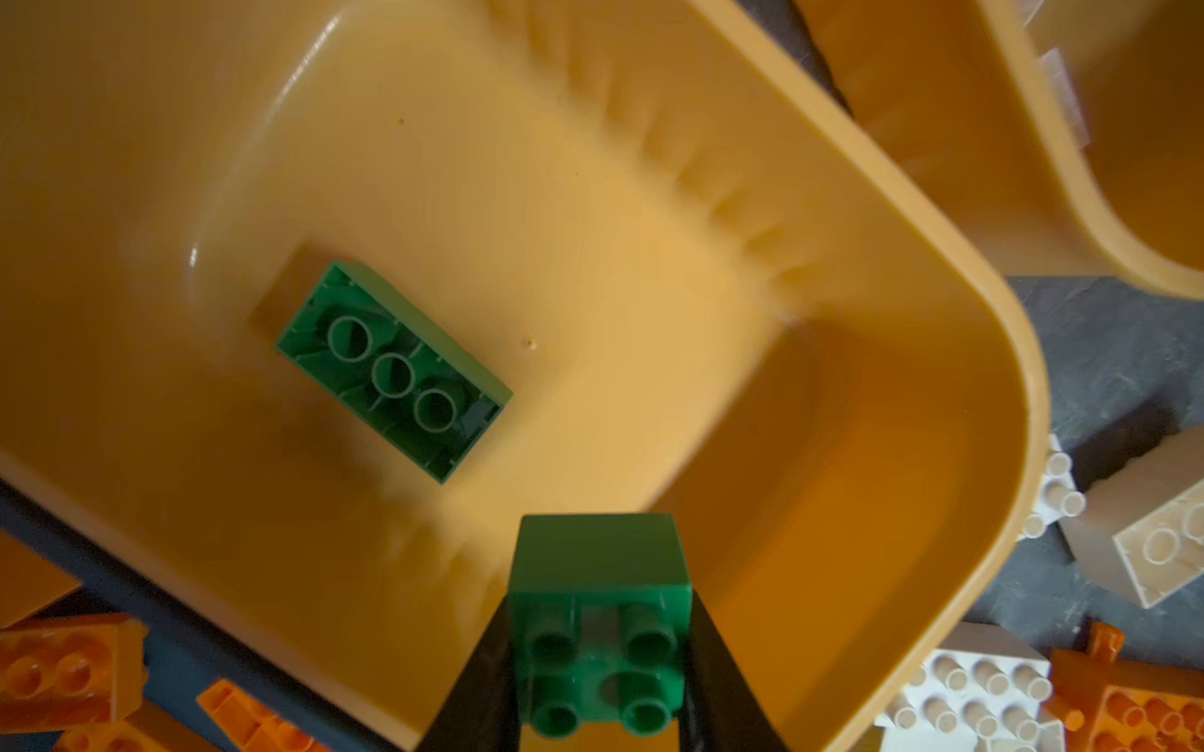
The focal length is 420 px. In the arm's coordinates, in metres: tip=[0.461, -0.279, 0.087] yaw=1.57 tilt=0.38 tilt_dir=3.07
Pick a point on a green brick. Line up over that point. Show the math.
Green brick: pixel (361, 340)
Going straight down, the gripper lands at: (597, 611)
Offset right in the picture ≈ -0.072 m
Offset up in the picture ≈ 0.057 m
Picture right, in the arm's axes = (cos(yaw), sin(yaw)) = (cos(1.57), sin(1.57)) = (0.001, 1.000)
Picture up, in the arm's axes = (-sin(yaw), cos(yaw)) = (-1.000, 0.001)
Move = offset right × picture right + offset up × picture up = -0.072 × (0.001, 1.000) + 0.057 × (-1.000, 0.001) = (-0.057, -0.072) m
New position = tip + move = (0.461, -0.279) + (-0.057, -0.072) = (0.404, -0.351) m
Distance to move = √((-0.057)² + (-0.072)²) = 0.092 m
Lined up before moving (within 0.02 m)? 0.092 ≥ 0.02, so no
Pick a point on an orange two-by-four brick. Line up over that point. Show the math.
Orange two-by-four brick: pixel (257, 729)
Going straight down, the gripper lands at: (597, 611)
Offset right in the picture ≈ -0.124 m
Offset up in the picture ≈ -0.077 m
Picture right, in the arm's axes = (cos(yaw), sin(yaw)) = (cos(1.57), sin(1.57)) = (0.001, 1.000)
Picture up, in the arm's axes = (-sin(yaw), cos(yaw)) = (-1.000, 0.001)
Move = offset right × picture right + offset up × picture up = -0.124 × (0.001, 1.000) + (-0.077) × (-1.000, 0.001) = (0.077, -0.124) m
New position = tip + move = (0.461, -0.279) + (0.077, -0.124) = (0.538, -0.403) m
Distance to move = √(0.077² + (-0.124)²) = 0.146 m
Lined up before moving (within 0.02 m)? 0.146 ≥ 0.02, so no
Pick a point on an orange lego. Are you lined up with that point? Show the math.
Orange lego: pixel (1093, 682)
Going straight down, the gripper lands at: (597, 611)
Offset right in the picture ≈ 0.196 m
Offset up in the picture ≈ -0.072 m
Picture right, in the arm's axes = (cos(yaw), sin(yaw)) = (cos(1.57), sin(1.57)) = (0.001, 1.000)
Picture up, in the arm's axes = (-sin(yaw), cos(yaw)) = (-1.000, 0.001)
Move = offset right × picture right + offset up × picture up = 0.196 × (0.001, 1.000) + (-0.072) × (-1.000, 0.001) = (0.072, 0.196) m
New position = tip + move = (0.461, -0.279) + (0.072, 0.196) = (0.533, -0.083) m
Distance to move = √(0.072² + 0.196²) = 0.209 m
Lined up (within 0.02 m)? 0.209 ≥ 0.02, so no
